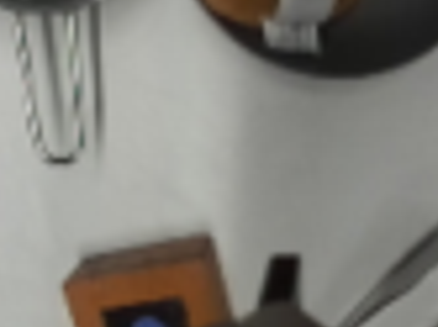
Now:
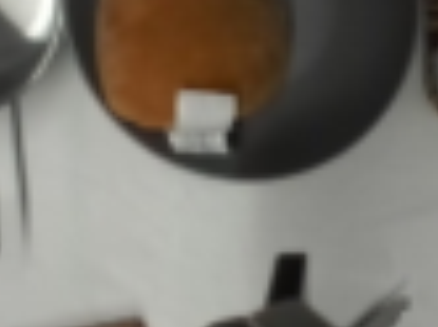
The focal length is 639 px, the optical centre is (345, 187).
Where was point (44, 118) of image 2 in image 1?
[127, 23]
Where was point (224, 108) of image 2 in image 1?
out of view
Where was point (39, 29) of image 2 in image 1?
out of view
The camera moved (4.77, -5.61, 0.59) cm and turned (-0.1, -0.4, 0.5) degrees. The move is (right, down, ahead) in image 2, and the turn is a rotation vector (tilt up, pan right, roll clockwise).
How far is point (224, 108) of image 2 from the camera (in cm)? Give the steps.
In image 1: out of view, so can't triangulate
Estimated depth ≈ 29.9 cm
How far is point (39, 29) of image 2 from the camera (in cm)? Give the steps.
In image 1: out of view, so can't triangulate
Estimated depth ≈ 37.1 cm
